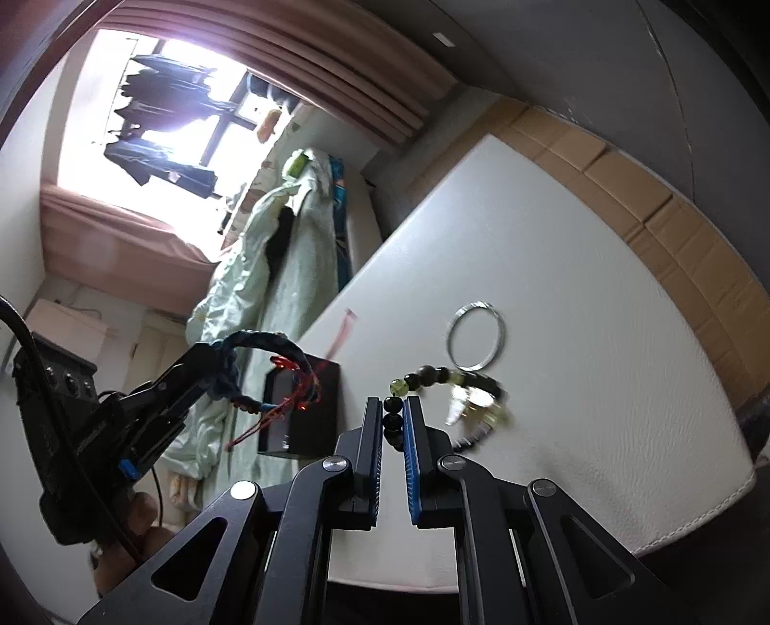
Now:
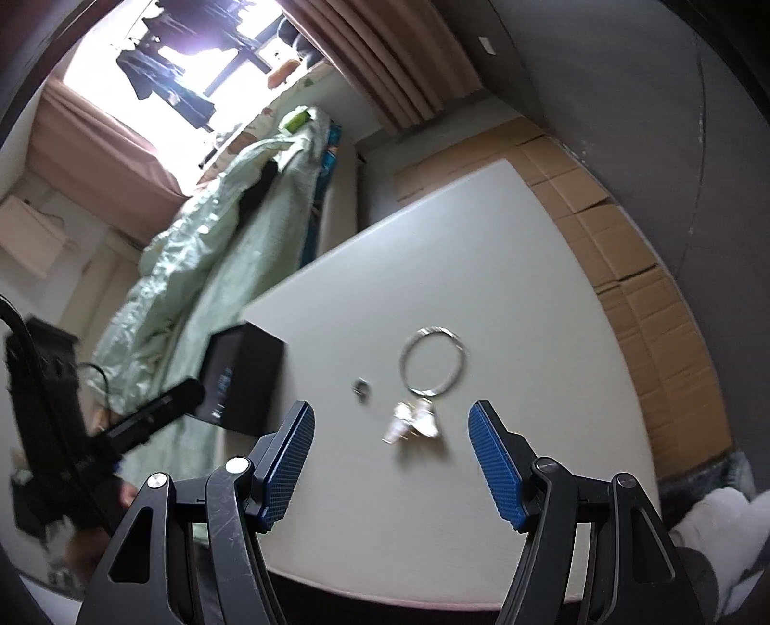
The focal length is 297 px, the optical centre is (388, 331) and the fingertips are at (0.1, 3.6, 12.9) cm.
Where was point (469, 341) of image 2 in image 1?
[503, 307]
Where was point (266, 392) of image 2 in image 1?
[331, 418]
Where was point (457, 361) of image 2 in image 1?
[499, 329]
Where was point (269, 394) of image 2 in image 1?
[334, 419]
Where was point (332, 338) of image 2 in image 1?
[380, 346]
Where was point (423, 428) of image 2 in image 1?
[480, 401]
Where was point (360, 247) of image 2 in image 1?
[385, 257]
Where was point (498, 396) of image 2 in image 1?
[542, 352]
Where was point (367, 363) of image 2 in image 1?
[415, 357]
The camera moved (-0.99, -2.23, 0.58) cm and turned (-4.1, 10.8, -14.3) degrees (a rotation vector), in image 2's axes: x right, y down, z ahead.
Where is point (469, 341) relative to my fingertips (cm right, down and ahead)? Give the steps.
In image 1: (503, 307)
Lens distortion: small
Corrected for the turn = (503, 307) rotated by (4.1, -10.8, 14.3) degrees = (448, 309)
Disparity in y = 309 - 341 = -32 px
Pixels from centre = 309 - 331 = -22 px
Depth = (focal length * move down - pixels from centre * move ahead) / disparity = (297 * (-2.23) - (-22) * 0.58) / (-32) = (-662.31 - (-12.76)) / (-32) = -649.55 / (-32) = 20.3 cm
Right of the camera ≈ 5.7 cm
Down from the camera ≈ 0.7 cm
Offset = (right, down, depth) - fingertips = (5.7, 0.7, 20.3) - (0.1, 3.6, 12.9) = (5.6, -2.9, 7.4) cm
If I closed now, would that point be between the fingertips? no
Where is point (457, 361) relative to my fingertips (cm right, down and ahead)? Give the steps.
In image 1: (499, 329)
Lens distortion: small
Corrected for the turn = (499, 329) rotated by (4.1, -10.8, 14.3) degrees = (439, 328)
Disparity in y = 328 - 361 = -33 px
Pixels from centre = 328 - 331 = -3 px
Depth = (focal length * move down - pixels from centre * move ahead) / disparity = (297 * (-2.23) - (-3) * 0.58) / (-33) = (-662.31 - (-1.74)) / (-33) = -660.57 / (-33) = 20.0 cm
Right of the camera ≈ 4.8 cm
Down from the camera ≈ 2.1 cm
Offset = (right, down, depth) - fingertips = (4.8, 2.1, 20.0) - (0.1, 3.6, 12.9) = (4.7, -1.5, 7.1) cm
If I closed now, would that point be between the fingertips? no
